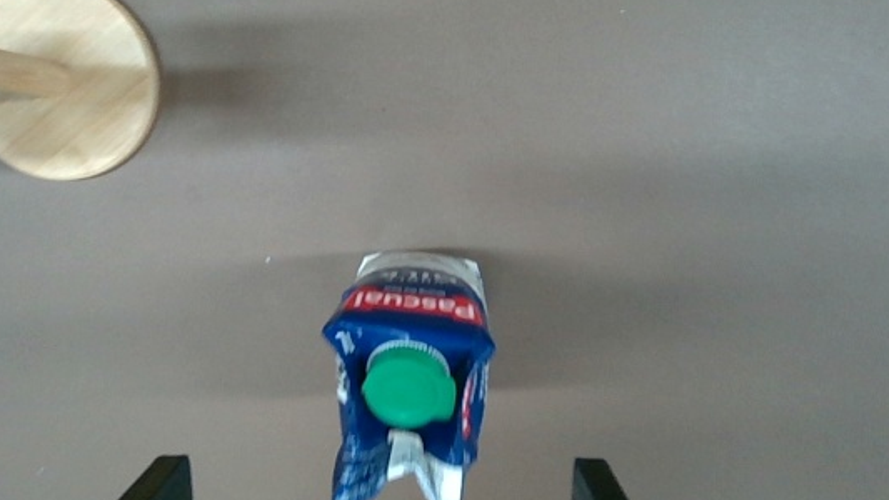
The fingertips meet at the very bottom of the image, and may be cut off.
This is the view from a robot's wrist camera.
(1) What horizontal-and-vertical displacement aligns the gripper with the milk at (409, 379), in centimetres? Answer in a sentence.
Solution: It needs 0.5 cm to the right and 0.8 cm up.
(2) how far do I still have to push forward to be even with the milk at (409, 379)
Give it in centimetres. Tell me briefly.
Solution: Approximately 7.8 cm.
